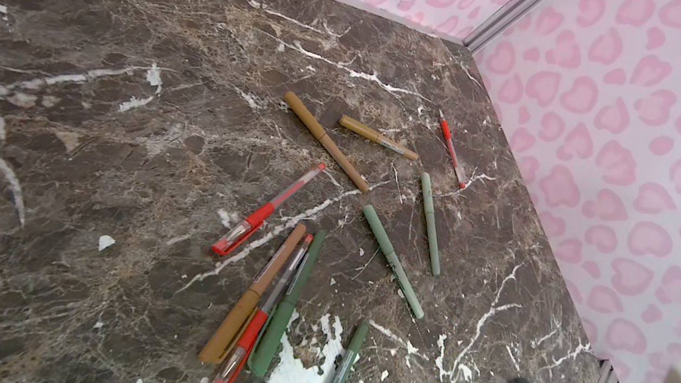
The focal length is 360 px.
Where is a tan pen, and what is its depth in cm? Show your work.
Position in the image: (291, 99)
Edges: (286, 93), (367, 192)
Size in the image = sqrt((367 - 286)^2 + (192 - 93)^2) = 128 px
True size: about 13.9 cm
Distance from the camera = focal length * true size / size in the image = 360 * 13.9 / 128 = 39.1 cm
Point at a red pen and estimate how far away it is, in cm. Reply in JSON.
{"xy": [241, 232], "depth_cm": 31.4}
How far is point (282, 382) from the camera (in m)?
0.303
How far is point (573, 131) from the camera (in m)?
0.774
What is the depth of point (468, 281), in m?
0.525
